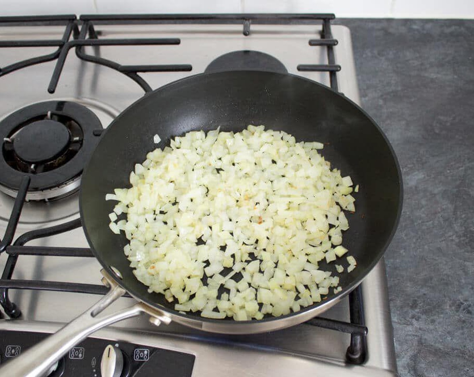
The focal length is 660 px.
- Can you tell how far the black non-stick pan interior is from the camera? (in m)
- about 0.634 meters
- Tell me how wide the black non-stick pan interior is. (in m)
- about 0.270 meters
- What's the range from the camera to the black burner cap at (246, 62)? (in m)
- about 0.649 meters
